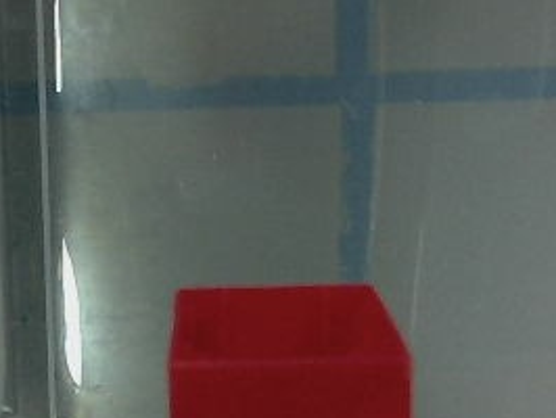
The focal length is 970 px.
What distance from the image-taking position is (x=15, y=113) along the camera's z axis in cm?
28.1

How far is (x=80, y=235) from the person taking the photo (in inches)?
11.59

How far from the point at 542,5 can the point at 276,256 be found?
0.357 ft

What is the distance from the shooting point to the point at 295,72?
11.29 inches

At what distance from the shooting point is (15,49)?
0.903 ft

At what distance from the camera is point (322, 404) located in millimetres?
128

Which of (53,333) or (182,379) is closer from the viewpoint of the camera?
(182,379)

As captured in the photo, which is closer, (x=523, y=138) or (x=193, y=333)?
(x=193, y=333)

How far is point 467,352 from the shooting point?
319 millimetres

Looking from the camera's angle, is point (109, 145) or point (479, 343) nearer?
point (109, 145)

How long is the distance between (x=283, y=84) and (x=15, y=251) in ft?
0.316

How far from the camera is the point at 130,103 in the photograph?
11.17 inches

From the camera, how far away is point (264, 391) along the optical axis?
0.420 ft

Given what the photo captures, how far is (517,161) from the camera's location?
302 millimetres

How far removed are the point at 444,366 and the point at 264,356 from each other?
188 millimetres

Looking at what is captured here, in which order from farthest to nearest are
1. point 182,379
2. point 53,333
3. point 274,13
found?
point 53,333 > point 274,13 > point 182,379

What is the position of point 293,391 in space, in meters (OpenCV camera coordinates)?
(0.002, 0.024, 0.128)

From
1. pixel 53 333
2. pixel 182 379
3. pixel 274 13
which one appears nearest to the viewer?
pixel 182 379

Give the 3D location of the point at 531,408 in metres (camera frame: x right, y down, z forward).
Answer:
(0.082, 0.064, 0.326)

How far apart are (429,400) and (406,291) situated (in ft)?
0.126

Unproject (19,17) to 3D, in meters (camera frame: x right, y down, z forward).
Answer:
(-0.074, -0.055, 0.273)

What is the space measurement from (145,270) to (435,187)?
93mm

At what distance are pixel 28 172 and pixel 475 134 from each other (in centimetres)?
13.5
